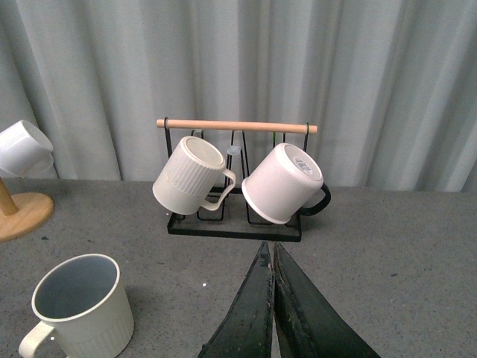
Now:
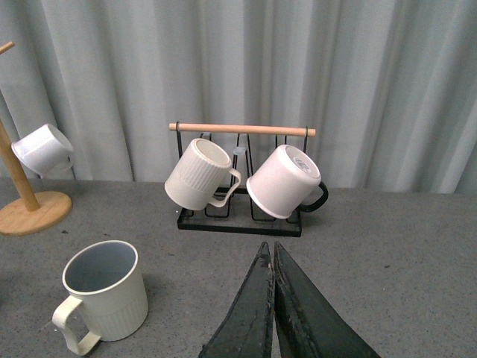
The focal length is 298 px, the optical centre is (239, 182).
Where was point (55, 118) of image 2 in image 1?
[33, 113]
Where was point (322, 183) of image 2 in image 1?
[324, 186]
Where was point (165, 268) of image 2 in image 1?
[153, 278]
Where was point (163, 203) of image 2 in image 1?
[153, 204]
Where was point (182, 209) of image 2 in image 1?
[173, 213]
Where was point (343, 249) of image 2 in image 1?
[347, 255]
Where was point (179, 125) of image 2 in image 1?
[168, 122]
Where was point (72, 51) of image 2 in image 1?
[48, 38]
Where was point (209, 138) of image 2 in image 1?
[201, 135]
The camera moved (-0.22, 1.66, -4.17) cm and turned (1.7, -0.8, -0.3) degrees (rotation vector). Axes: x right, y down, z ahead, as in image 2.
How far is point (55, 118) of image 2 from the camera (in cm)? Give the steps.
Match in image 1: (33, 113)
Lens distortion: small
Without the rotation = (33, 113) rotated by (-1.7, 0.8, 0.3) degrees = (41, 122)
Parallax in x = 41 - 55 = -14 px
Pixels from centre = 41 - 239 = -198 px
Depth = (focal length * move right - pixels from centre * move ahead) / parallax = (298 * (-0.22) - (-198) * (-4.17)) / (-14) = (-65.56 - 825.66) / (-14) = -891.22 / (-14) = 63.7 cm
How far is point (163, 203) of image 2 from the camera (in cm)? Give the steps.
Match in image 1: (153, 204)
Lens distortion: small
Without the rotation = (153, 204) rotated by (-1.7, 0.8, 0.3) degrees = (157, 212)
Parallax in y = 212 - 203 = 9 px, too small to triangulate
Depth by eye ~ 61.9 cm
